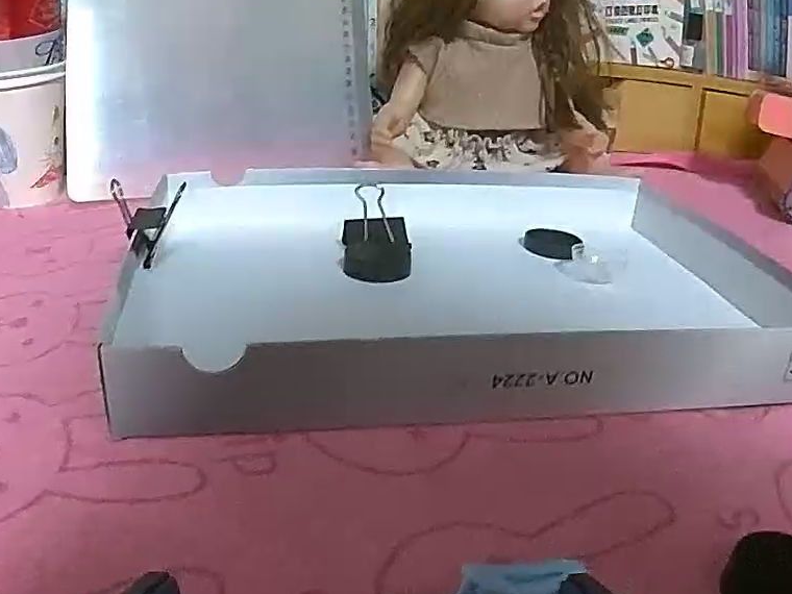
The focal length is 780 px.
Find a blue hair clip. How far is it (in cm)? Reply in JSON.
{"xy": [509, 590], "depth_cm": 18.4}
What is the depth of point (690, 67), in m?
0.65
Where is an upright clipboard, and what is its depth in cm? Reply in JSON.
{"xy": [212, 11], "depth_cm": 50.5}
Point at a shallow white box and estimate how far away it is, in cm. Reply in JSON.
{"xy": [483, 387], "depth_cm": 26.1}
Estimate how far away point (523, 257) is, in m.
0.41
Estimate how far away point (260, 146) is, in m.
0.53
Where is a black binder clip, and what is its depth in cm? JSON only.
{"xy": [378, 236], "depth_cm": 40.2}
